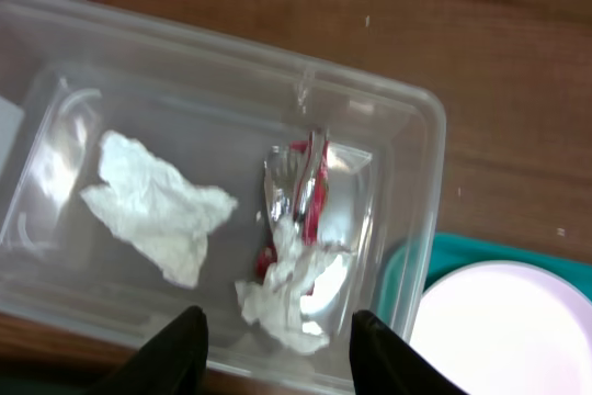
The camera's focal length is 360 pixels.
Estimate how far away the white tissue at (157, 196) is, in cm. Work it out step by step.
True size: about 6.9 cm
Opposite edges: (130, 243), (174, 168)
Size in pixels = sqrt((174 - 130)^2 + (243 - 168)^2) = 87 px
Depth = focal length * true size / size in pixels = 360 * 6.9 / 87 = 28.6 cm
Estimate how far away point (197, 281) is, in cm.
29.3
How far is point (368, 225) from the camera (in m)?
0.303
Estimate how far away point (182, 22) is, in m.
0.333
